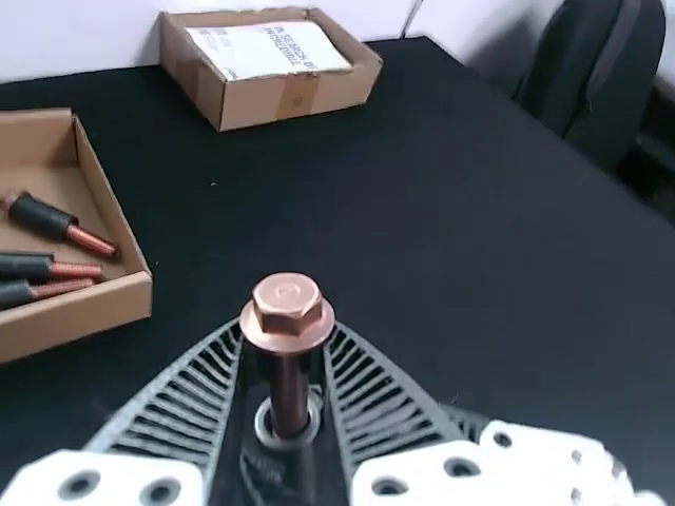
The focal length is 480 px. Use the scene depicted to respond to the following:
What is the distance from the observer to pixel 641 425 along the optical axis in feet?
1.128

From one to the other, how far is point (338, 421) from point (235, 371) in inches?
1.02

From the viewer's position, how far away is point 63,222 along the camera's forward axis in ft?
0.945

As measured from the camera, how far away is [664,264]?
48.4cm

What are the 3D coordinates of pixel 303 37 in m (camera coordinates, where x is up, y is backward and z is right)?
(0.203, -0.467, -0.023)

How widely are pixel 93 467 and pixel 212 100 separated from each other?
36.3 cm

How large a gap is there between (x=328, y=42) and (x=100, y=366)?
36.9 cm

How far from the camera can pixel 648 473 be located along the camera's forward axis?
31.9cm

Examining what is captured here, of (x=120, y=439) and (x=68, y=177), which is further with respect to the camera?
(x=68, y=177)

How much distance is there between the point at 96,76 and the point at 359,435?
41.3cm

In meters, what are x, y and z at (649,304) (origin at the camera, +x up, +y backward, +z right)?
(-0.052, -0.435, 0.292)

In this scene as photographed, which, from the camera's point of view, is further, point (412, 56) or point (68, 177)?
point (412, 56)

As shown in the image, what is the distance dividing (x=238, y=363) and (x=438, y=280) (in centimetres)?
28.7

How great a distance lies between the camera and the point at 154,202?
33.2 centimetres

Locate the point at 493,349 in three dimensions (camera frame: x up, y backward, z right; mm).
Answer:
(-74, -345, 120)

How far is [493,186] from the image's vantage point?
0.480 meters

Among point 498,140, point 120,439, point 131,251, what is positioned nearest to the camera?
point 120,439

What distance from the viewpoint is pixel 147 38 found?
0.433 metres

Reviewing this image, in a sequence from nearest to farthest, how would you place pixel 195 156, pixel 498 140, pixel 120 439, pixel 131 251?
pixel 120 439
pixel 131 251
pixel 195 156
pixel 498 140

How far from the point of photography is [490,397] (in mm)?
317

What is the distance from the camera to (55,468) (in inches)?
2.87

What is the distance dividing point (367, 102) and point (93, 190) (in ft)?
0.981
